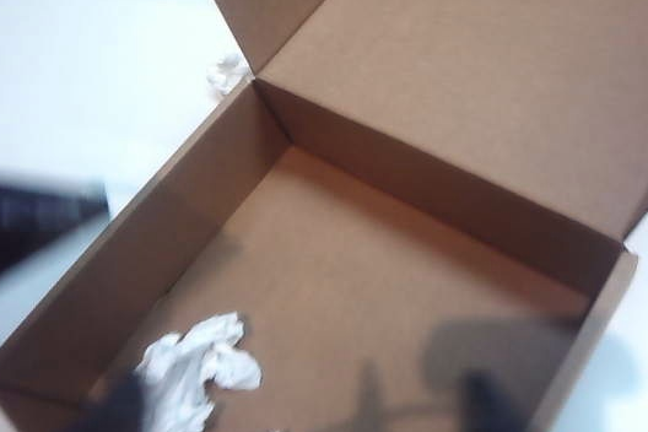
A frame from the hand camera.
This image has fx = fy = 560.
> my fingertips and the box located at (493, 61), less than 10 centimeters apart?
No.
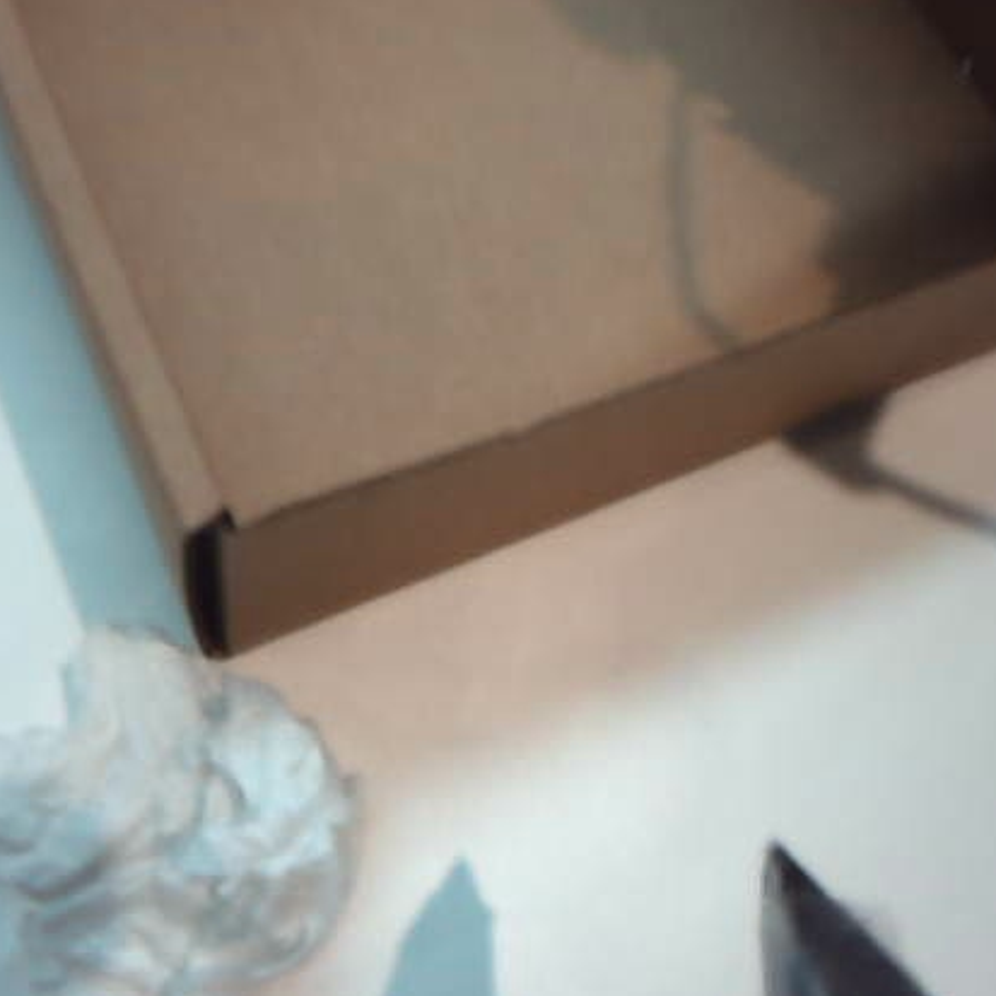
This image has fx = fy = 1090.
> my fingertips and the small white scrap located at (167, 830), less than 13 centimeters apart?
Yes.
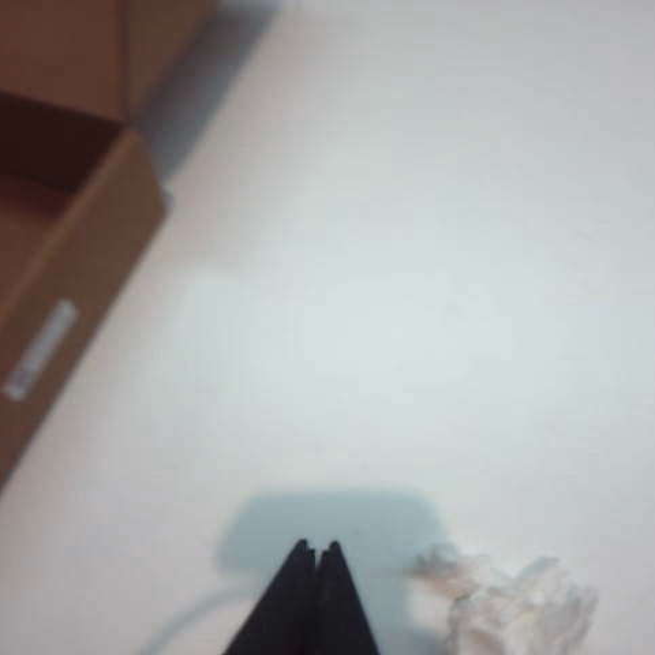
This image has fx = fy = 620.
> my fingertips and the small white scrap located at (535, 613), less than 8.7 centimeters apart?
No.
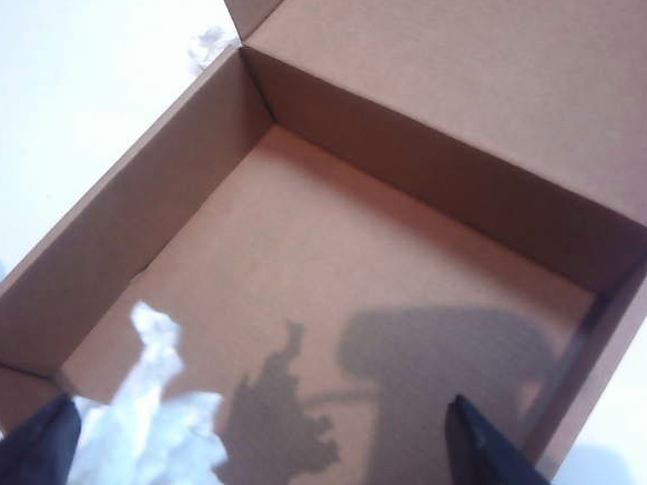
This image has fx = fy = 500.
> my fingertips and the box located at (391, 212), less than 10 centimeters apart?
No.
